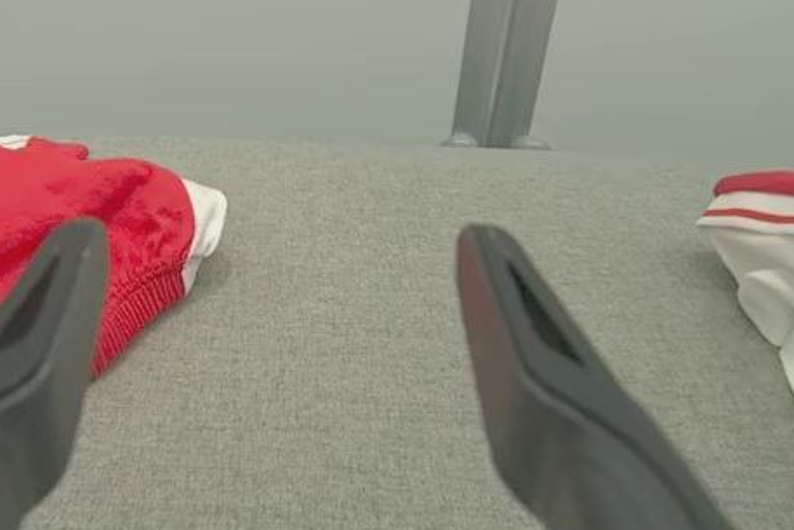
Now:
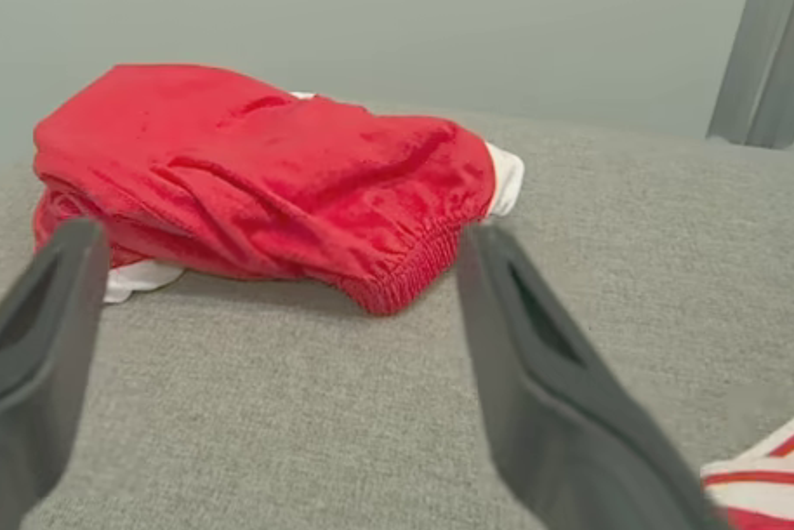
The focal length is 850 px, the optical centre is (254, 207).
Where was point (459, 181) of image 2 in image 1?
[155, 226]
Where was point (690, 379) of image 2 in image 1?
[393, 411]
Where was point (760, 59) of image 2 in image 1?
[488, 56]
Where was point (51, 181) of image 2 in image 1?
out of view
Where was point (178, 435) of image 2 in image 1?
out of view
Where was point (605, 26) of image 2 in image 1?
[345, 35]
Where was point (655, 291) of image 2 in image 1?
[364, 316]
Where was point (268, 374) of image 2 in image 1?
out of view
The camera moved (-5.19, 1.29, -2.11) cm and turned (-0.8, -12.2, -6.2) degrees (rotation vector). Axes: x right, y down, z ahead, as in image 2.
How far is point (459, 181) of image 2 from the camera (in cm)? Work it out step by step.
Match in image 1: (155, 226)
Lens distortion: small
Corrected for the turn = (155, 226) rotated by (0.8, 12.2, 6.2) degrees = (336, 213)
Parallax in x = 336 − 459 = -123 px
Pixels from centre = 336 − 254 = 82 px
Depth = (focal length × move right − pixels from centre × move ahead) / parallax = (850 × (-5.19) − 82 × (-2.11)) / (-123) = (-4411.5 − (-173.02)) / (-123) = -4238.48 / (-123) = 34.5 cm
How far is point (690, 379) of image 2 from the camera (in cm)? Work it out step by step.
Match in image 1: (393, 411)
Lens distortion: small
Corrected for the turn = (393, 411) rotated by (0.8, 12.2, 6.2) degrees = (563, 434)
Parallax in x = 563 − 690 = -127 px
Pixels from centre = 563 − 254 = 309 px
Depth = (focal length × move right − pixels from centre × move ahead) / parallax = (850 × (-5.19) − 309 × (-2.11)) / (-127) = (-4411.5 − (-651.99)) / (-127) = -3759.51 / (-127) = 29.6 cm
